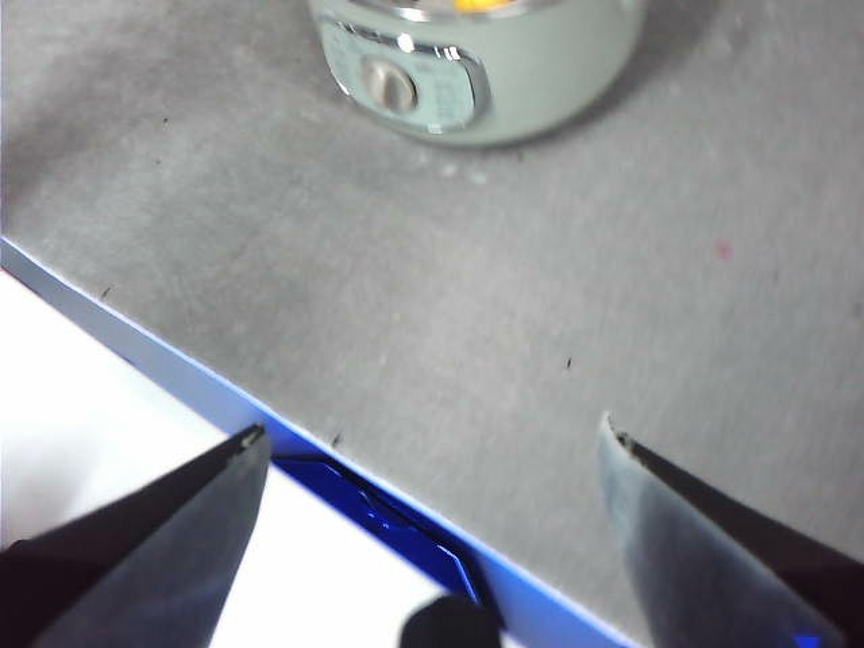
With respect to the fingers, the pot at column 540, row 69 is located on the right.
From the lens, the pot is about 37.7 cm away.
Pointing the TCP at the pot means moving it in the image up.
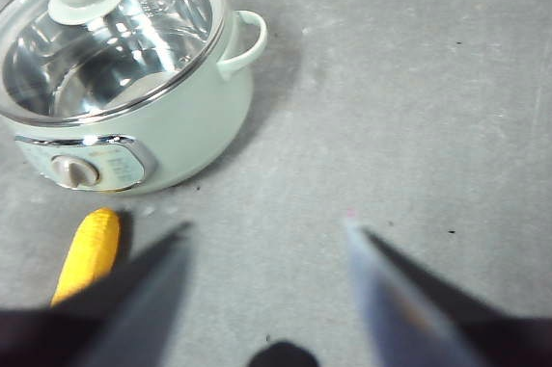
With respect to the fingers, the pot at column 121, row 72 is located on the left.
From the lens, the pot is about 49.2 cm away.
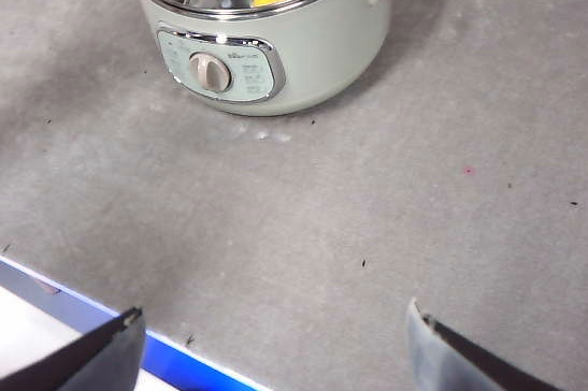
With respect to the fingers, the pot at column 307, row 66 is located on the right.
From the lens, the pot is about 42.7 cm away.
